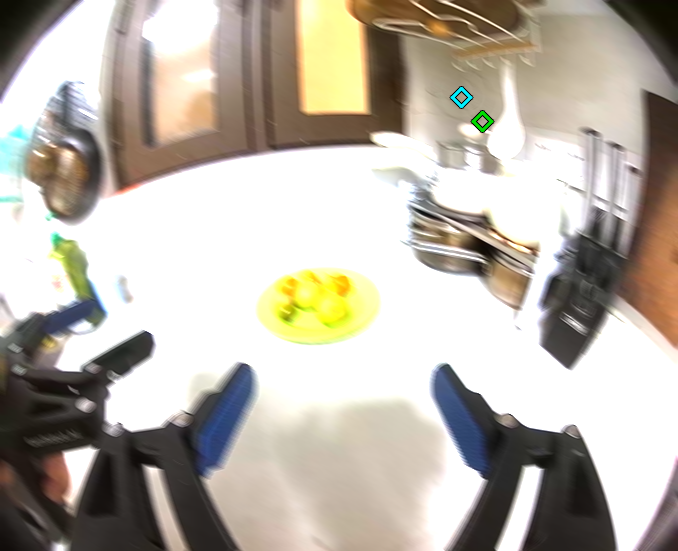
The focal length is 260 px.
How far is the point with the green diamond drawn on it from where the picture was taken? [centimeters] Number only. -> 43.6
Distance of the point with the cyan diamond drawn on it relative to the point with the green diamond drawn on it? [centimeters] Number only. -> 8.1
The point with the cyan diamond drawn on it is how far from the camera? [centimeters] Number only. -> 44.2
